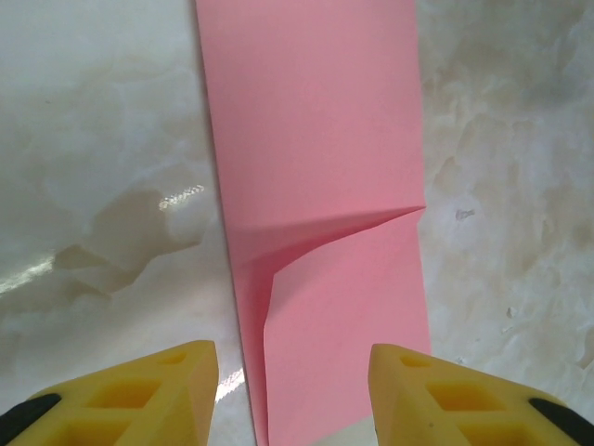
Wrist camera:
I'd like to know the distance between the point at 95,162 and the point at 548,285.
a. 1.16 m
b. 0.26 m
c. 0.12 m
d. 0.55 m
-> b
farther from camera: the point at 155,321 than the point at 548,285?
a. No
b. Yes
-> a
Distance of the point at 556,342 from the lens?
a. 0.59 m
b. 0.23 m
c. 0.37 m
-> b
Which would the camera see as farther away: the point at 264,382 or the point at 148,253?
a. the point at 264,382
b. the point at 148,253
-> a
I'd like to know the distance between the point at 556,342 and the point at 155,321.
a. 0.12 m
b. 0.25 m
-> b
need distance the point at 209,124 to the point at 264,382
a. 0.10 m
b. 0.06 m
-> a
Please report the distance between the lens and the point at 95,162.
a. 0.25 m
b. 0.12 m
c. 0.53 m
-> b
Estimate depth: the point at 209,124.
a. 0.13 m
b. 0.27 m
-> a
